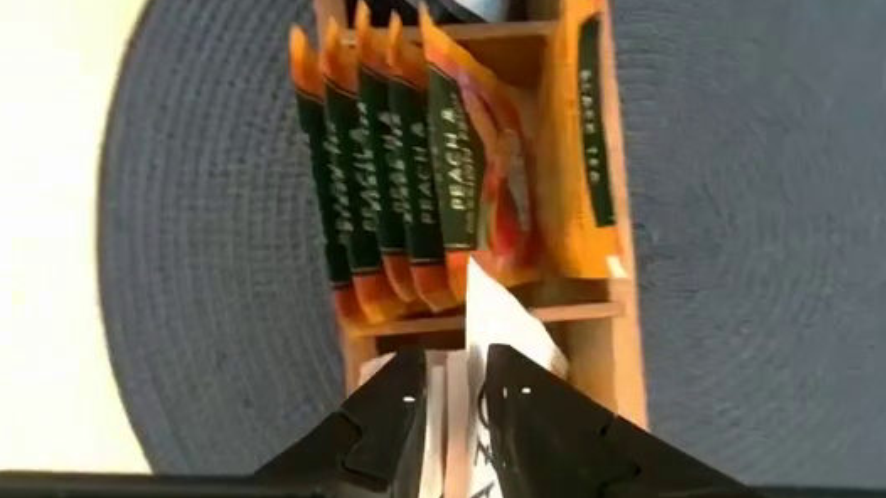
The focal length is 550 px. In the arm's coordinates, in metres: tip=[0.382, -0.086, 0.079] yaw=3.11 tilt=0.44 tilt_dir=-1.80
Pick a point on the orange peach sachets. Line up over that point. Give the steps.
Orange peach sachets: at (398, 179)
Spot straight below the gripper: (444, 371)
Error right in the picture ≈ -0.008 m
Error up in the picture ≈ 0.042 m
Picture right, in the arm's axes = (cos(yaw), sin(yaw)) = (cos(3.11), sin(3.11)) = (-1.000, 0.032)
Picture up, in the arm's axes = (-sin(yaw), cos(yaw)) = (-0.032, -1.000)
Move = error right × picture right + error up × picture up = -0.008 × (-1.000, 0.032) + 0.042 × (-0.032, -1.000) = (0.007, -0.042) m
Target = tip + move = (0.382, -0.086) + (0.007, -0.042) = (0.389, -0.128) m
Length of the move = √(0.007² + (-0.042)²) = 0.043 m
Lined up before moving (within 0.02 m)? 0.043 ≥ 0.02, so no
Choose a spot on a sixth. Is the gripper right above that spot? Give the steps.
Sixth: at (588, 145)
Spot straight below the gripper: (444, 371)
Error right in the picture ≈ 0.035 m
Error up in the picture ≈ 0.050 m
Picture right, in the arm's axes = (cos(yaw), sin(yaw)) = (cos(3.11), sin(3.11)) = (-1.000, 0.032)
Picture up, in the arm's axes = (-sin(yaw), cos(yaw)) = (-0.032, -1.000)
Move = error right × picture right + error up × picture up = 0.035 × (-1.000, 0.032) + 0.050 × (-0.032, -1.000) = (-0.037, -0.049) m
Target = tip + move = (0.382, -0.086) + (-0.037, -0.049) = (0.345, -0.135) m
Length of the move = √((-0.037)² + (-0.049)²) = 0.061 m
Lined up (within 0.02 m)? 0.061 ≥ 0.02, so no
